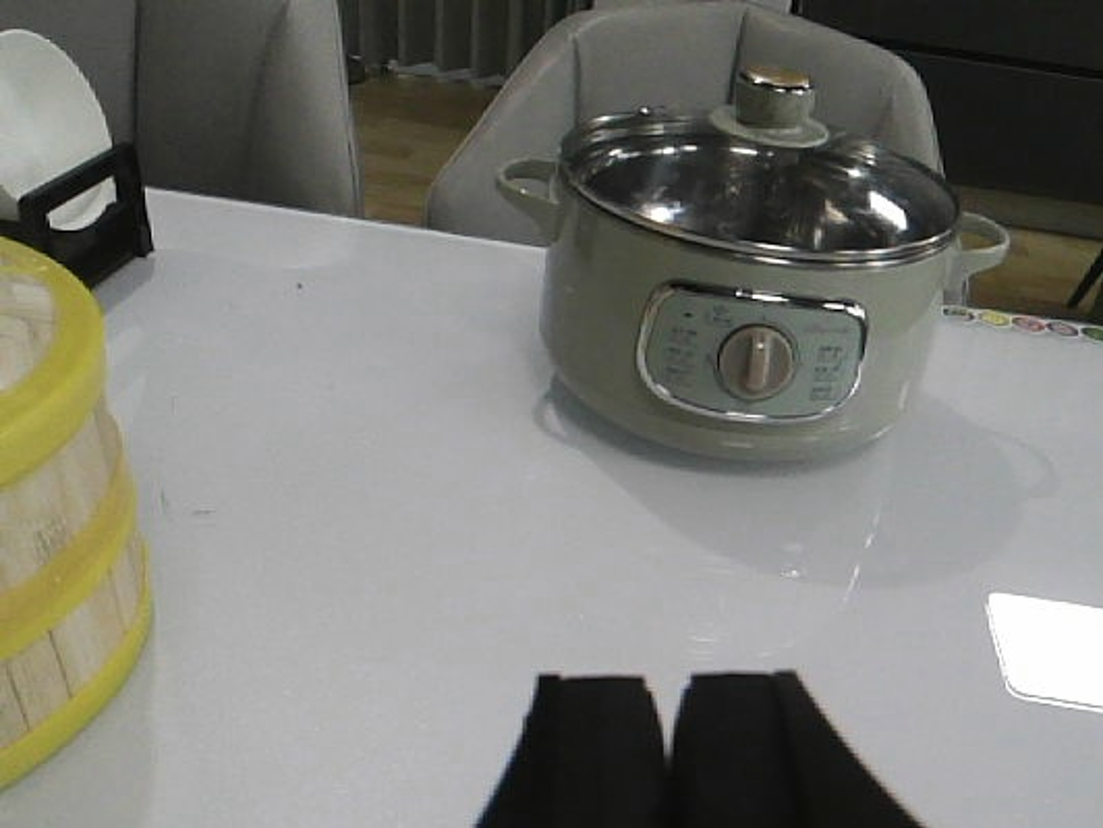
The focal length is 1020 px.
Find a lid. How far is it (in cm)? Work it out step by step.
Pixel: (882, 216)
Endpoints: (562, 147), (956, 217)
Size in the image = sqrt((956 - 562)**2 + (217 - 147)**2) = 400 px
Real size ~ 23.2 cm
Distance = focal length * real size / size in the image = 1020 * 23.2 / 400 = 59.2 cm
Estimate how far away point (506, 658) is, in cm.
45.4
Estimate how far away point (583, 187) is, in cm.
55.4
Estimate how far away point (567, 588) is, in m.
0.497
